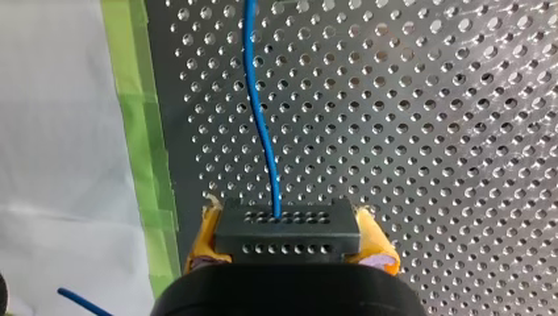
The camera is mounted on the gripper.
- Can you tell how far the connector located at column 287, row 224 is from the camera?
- About 116 mm from the camera.
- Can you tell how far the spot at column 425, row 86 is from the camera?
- About 319 mm from the camera.
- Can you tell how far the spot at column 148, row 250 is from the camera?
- About 459 mm from the camera.
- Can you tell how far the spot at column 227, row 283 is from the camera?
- About 81 mm from the camera.
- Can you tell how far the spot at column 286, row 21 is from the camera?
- About 317 mm from the camera.
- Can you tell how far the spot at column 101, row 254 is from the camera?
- About 482 mm from the camera.
